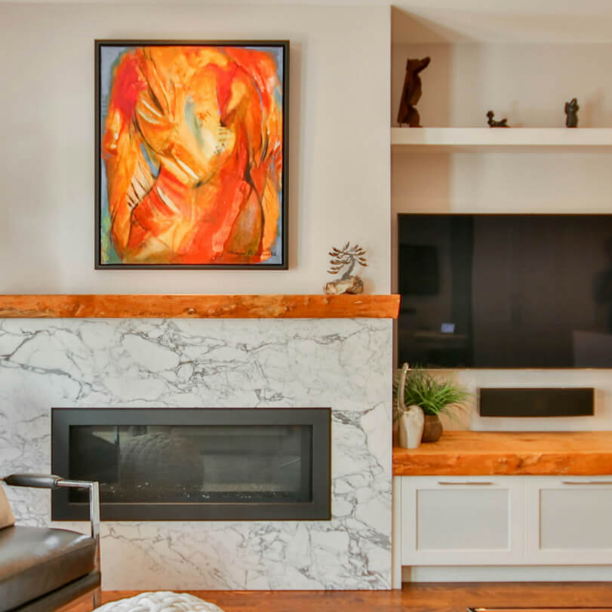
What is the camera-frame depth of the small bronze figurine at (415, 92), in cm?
382.8
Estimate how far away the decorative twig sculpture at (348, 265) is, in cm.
356.1
